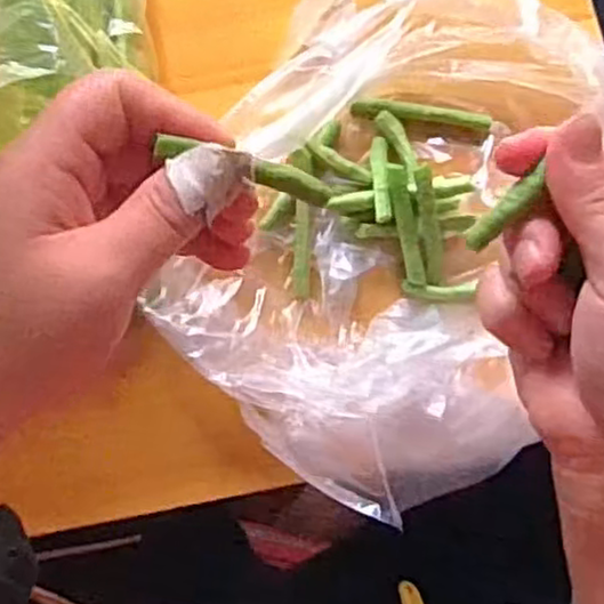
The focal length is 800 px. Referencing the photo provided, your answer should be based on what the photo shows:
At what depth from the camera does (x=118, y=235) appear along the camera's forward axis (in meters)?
0.235

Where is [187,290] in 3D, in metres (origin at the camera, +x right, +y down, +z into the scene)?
(-0.058, -0.006, 0.403)

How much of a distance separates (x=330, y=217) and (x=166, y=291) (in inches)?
3.71

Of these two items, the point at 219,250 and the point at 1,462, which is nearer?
the point at 219,250

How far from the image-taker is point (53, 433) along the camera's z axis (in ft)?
1.295

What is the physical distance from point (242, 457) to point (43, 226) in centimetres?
20.6

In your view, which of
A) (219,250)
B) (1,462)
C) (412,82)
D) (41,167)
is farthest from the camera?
(412,82)

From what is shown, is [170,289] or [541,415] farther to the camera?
[170,289]

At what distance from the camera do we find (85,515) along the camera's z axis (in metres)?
0.396

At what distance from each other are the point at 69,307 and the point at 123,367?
0.587 ft

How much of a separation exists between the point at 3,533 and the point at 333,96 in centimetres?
25.0

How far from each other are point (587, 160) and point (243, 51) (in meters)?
0.230

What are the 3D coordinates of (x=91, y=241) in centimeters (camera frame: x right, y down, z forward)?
(-6.2, -1.8, 23.3)

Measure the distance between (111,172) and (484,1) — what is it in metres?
0.244

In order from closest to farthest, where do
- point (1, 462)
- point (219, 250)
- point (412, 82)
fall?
1. point (219, 250)
2. point (1, 462)
3. point (412, 82)

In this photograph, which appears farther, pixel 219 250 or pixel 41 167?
pixel 219 250

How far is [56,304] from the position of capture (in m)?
0.229

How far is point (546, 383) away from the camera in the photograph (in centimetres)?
31.4

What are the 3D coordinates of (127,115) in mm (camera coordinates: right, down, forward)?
(-56, -60, 249)

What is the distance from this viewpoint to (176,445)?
15.95 inches

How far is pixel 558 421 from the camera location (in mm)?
304

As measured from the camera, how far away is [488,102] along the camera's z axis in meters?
0.431

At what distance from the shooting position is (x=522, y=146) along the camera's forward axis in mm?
287
